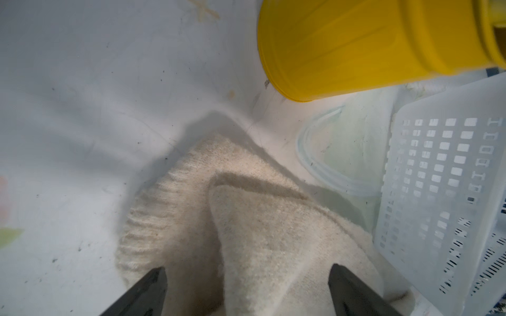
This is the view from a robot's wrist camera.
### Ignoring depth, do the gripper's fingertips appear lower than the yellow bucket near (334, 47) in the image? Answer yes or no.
yes

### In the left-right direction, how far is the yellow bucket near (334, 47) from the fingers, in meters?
right: 0.045 m

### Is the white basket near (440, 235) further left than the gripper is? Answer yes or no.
no

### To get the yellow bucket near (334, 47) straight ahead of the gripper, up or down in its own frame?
up

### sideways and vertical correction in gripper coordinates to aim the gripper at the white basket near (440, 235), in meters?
right: 0.193 m; down: 0.048 m

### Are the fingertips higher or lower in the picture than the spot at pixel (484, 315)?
higher

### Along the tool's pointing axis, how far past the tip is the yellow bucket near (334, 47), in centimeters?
4.6 cm

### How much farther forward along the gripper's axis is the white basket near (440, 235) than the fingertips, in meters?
0.067 m

